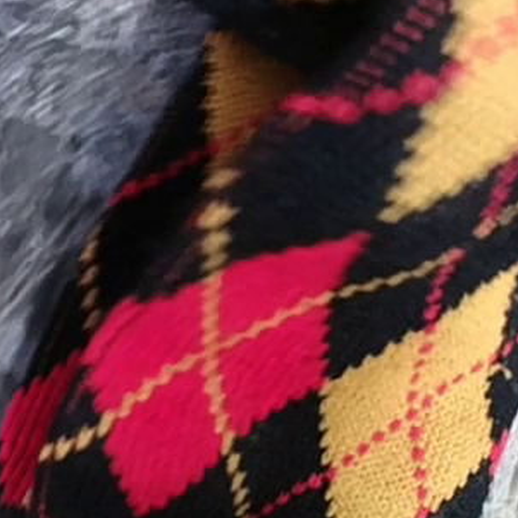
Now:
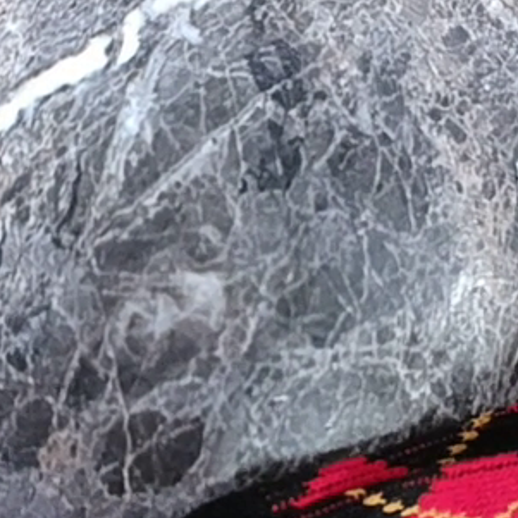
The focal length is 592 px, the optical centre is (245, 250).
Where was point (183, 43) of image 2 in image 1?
out of view
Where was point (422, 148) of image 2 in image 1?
out of view
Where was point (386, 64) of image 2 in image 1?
out of view
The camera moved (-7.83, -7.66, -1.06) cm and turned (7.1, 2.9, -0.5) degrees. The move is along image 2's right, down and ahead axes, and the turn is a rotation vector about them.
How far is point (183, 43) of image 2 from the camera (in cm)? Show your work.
Match in image 1: out of view, so can't triangulate
Estimated depth ≈ 10.7 cm
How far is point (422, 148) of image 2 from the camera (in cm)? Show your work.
Match in image 1: out of view, so can't triangulate
Estimated depth ≈ 11.5 cm
